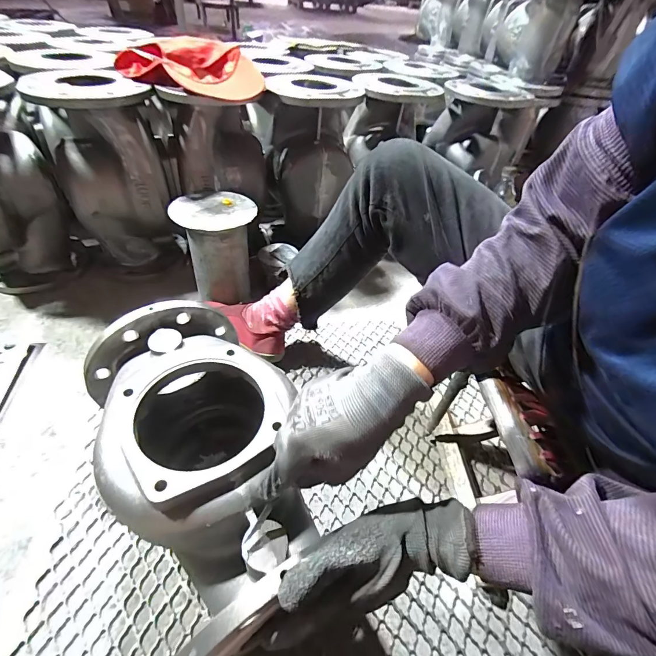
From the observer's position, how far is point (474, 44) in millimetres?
1192

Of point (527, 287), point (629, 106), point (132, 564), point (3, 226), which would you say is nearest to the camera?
point (629, 106)

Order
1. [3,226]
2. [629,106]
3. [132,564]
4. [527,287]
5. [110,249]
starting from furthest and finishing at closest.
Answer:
[110,249] → [3,226] → [132,564] → [527,287] → [629,106]

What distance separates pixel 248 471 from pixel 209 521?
0.05m

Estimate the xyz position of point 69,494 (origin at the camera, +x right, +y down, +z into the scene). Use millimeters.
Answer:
(-358, 231, 477)

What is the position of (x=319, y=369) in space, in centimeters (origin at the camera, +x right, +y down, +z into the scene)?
(-1.8, 8.1, 68.0)

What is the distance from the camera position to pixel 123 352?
18.14 inches

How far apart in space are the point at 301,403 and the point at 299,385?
1.203 feet

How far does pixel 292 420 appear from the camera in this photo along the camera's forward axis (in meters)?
0.28

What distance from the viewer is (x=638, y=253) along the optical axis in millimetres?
197

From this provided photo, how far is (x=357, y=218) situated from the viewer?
503 mm

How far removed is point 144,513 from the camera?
1.002 feet

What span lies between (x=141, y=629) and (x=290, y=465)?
1.037ft

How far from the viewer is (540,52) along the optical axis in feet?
2.97

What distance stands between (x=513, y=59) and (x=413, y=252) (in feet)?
2.79

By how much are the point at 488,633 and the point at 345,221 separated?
1.820 feet

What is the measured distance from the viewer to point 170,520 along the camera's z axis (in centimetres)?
30.3

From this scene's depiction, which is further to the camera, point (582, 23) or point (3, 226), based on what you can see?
point (582, 23)

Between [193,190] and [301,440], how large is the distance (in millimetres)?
672

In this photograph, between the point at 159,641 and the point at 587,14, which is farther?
the point at 587,14

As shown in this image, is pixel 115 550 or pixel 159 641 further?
pixel 115 550

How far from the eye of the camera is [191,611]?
0.40 m

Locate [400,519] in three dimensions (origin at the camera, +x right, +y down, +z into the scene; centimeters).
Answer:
(5.6, 14.8, 27.3)
